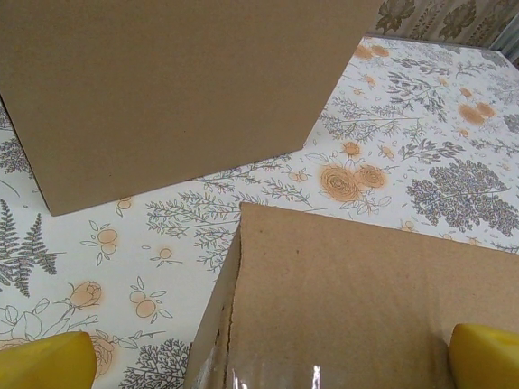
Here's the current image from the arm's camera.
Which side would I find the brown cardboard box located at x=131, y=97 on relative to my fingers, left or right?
The brown cardboard box located at x=131, y=97? left.
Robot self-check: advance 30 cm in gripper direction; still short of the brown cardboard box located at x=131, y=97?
Nope.
